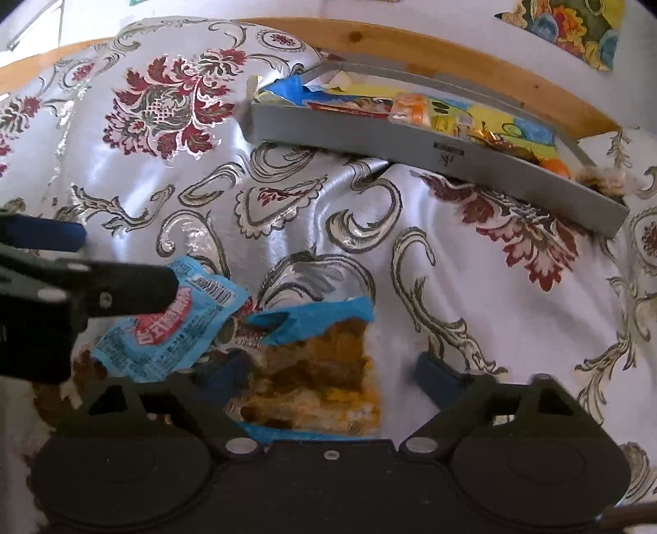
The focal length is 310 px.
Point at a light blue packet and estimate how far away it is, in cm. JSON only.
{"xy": [297, 323], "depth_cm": 15.1}
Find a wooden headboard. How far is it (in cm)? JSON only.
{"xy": [427, 56], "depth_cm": 34.4}
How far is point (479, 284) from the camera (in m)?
0.166
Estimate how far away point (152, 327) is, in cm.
14.4
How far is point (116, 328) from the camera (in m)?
0.137
